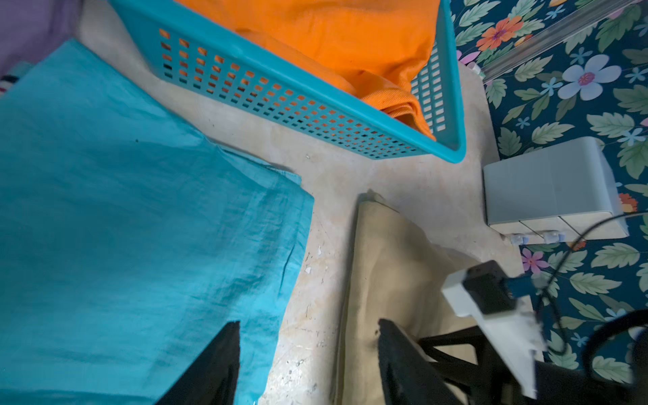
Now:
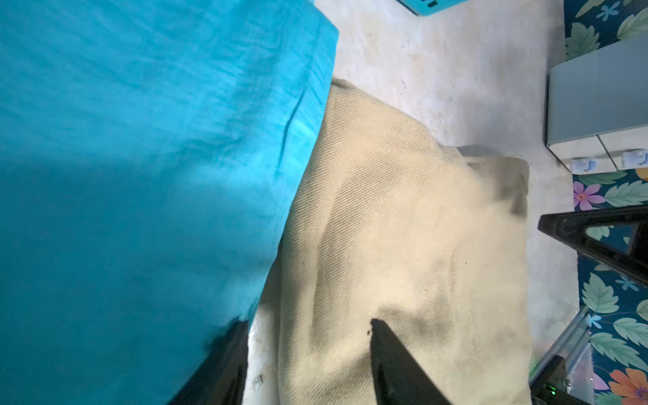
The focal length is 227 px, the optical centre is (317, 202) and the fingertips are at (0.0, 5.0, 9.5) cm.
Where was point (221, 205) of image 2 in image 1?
[250, 315]
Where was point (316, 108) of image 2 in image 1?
[300, 252]
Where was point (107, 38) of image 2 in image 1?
[200, 232]
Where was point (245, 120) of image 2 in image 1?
[264, 267]
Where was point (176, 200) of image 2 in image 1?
[230, 314]
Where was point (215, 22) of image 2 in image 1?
[250, 214]
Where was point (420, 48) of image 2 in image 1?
[373, 177]
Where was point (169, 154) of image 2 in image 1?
[225, 287]
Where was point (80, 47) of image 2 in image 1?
[188, 239]
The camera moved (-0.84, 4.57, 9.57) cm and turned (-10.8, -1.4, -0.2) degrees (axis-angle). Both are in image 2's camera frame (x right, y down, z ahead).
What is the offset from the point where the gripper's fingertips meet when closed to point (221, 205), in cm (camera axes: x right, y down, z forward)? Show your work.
Same point in image 1: (250, 315)
Lens distortion: small, but non-square pixels can throw off triangulation
Estimated depth ≈ 9.3 cm
Right of the camera = (x - centre x) · depth / focal length = (221 - 317) · 9.3 / 227 = -3.9 cm
Down from the camera = (y - centre y) · depth / focal length = (205 - 202) · 9.3 / 227 = 0.1 cm
Offset = (right, down, depth) - fingertips = (-3.9, 0.1, 9.3) - (0.0, 5.0, 9.5) = (-3.9, -4.9, -0.2) cm
Between the fingers? no
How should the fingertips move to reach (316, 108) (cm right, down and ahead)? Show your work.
Same point in image 1: (300, 252)
Lens distortion: small, but non-square pixels can throw off triangulation
Estimated depth ≈ 11.3 cm
Right of the camera ≈ 0.0 cm
Down from the camera ≈ -4.4 cm
Offset = (right, down, depth) - fingertips = (0.0, -4.4, 11.3) - (0.0, 5.0, 9.5) = (0.0, -9.4, 1.8) cm
Between the fingers? no
